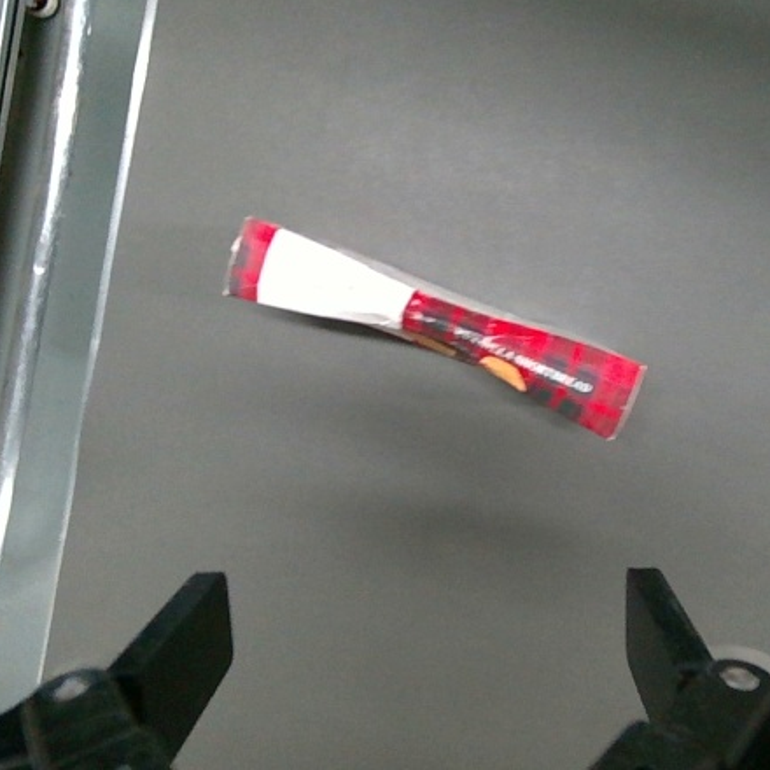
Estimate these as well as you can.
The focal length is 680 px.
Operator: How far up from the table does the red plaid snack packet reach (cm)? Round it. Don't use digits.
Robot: eleven centimetres
